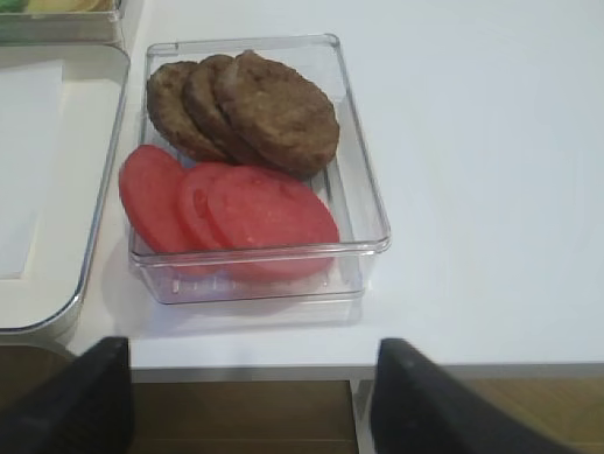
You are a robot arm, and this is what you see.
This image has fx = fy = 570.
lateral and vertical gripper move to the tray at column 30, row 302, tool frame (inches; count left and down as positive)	(+4.9, +2.8)
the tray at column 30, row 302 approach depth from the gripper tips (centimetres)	18.8
